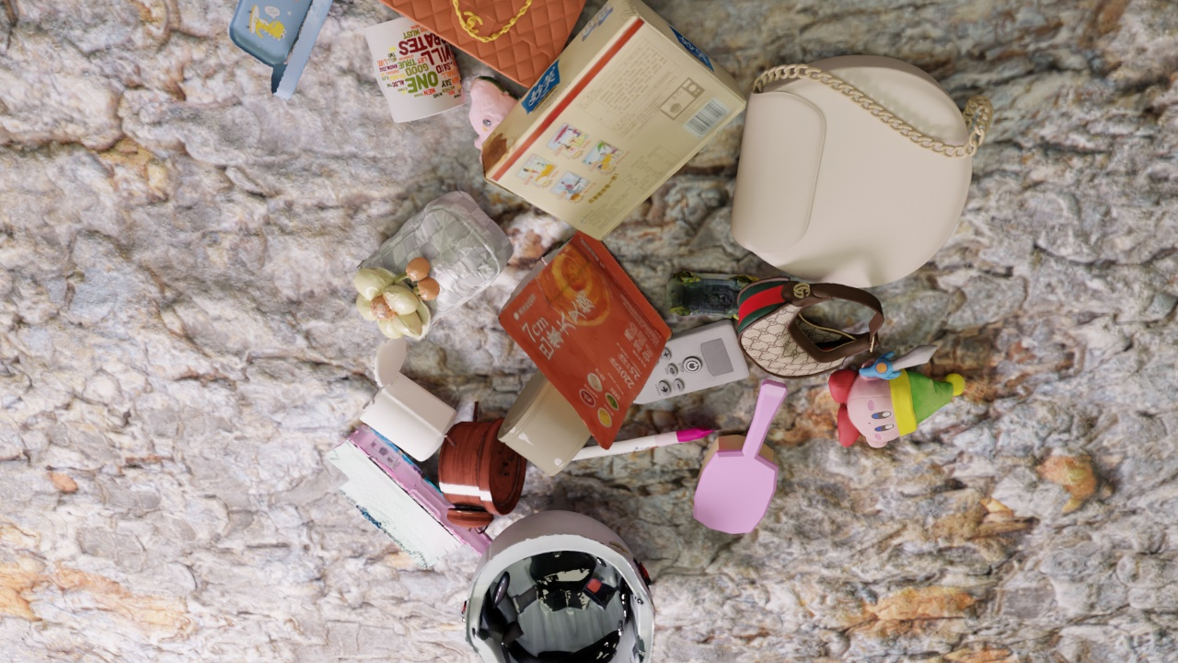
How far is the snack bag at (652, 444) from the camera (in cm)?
101.9
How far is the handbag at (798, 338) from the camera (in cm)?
87.2
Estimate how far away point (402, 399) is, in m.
0.973
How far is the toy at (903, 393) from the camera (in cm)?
93.1
